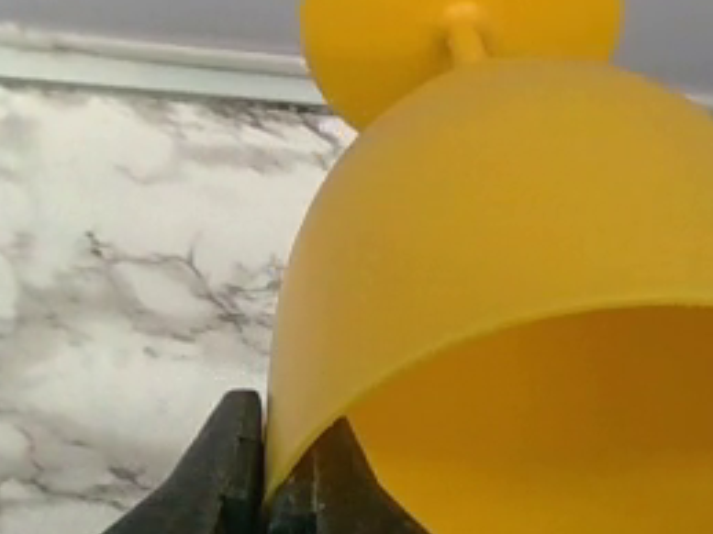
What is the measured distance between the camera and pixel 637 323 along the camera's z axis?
17.9cm

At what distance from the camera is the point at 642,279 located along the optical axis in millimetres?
102

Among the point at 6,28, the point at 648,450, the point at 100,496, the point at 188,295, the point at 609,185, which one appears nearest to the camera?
the point at 609,185

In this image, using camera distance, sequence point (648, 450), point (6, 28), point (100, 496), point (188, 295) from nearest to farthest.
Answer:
point (648, 450) → point (100, 496) → point (188, 295) → point (6, 28)

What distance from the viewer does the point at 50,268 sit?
54.3 cm

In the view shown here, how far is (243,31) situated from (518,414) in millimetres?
443

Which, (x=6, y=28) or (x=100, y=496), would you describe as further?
(x=6, y=28)

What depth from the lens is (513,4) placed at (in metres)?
0.246

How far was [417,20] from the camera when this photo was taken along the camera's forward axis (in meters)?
0.247

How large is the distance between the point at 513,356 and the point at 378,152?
0.052m

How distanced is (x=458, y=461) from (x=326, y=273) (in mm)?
55

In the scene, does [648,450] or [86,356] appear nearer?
[648,450]

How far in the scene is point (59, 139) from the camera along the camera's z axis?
1.859 ft

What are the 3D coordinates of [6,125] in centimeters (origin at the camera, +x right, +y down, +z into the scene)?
(-18.4, -7.5, 56.6)

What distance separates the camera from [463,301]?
0.347 ft

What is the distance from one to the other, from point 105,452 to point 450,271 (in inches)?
17.13

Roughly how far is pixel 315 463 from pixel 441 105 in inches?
2.24

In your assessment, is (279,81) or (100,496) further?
(279,81)

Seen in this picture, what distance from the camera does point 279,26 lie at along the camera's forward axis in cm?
57.8

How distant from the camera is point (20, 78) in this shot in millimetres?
576

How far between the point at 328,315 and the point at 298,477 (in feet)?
0.068

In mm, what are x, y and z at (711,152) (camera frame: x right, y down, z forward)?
(42, -13, 129)

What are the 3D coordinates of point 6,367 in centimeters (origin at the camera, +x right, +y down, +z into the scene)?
(-17.1, 4.9, 52.6)
